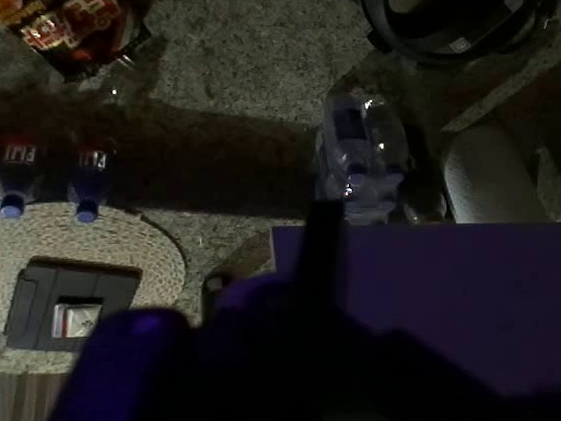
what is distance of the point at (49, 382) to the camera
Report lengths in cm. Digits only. 185.3
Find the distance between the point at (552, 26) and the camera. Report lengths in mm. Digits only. 1178
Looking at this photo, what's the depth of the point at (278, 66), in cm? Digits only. 119.2
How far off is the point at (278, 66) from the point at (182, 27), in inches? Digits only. 6.3
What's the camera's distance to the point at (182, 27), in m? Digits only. 1.127
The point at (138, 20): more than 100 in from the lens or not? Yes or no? No.
